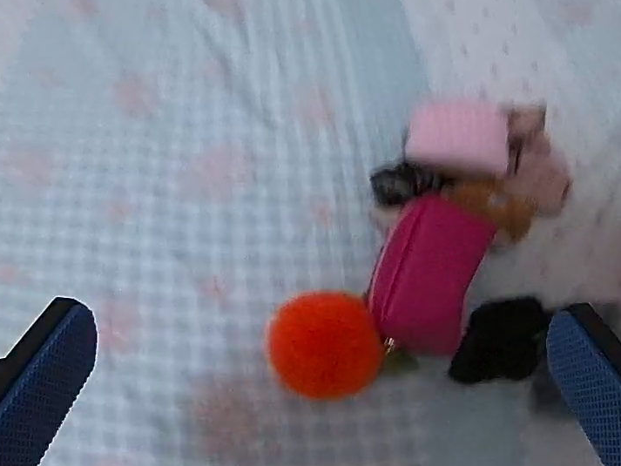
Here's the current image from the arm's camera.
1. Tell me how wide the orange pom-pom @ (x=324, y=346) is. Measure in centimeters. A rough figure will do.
7
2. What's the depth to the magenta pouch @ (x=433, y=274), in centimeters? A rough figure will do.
33
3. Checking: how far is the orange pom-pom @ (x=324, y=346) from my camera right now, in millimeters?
309
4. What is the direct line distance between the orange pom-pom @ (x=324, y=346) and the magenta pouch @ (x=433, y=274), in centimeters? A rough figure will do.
8
